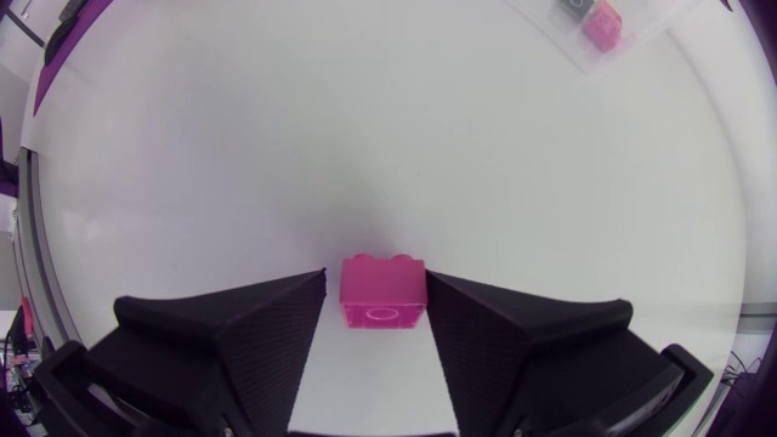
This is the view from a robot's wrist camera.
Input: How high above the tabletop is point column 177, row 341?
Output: 9.4 cm
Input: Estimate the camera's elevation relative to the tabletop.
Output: 13.3 cm
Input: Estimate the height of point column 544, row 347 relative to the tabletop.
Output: 9.5 cm
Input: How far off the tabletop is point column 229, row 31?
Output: 0.0 cm
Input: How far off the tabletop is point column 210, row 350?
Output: 9.3 cm
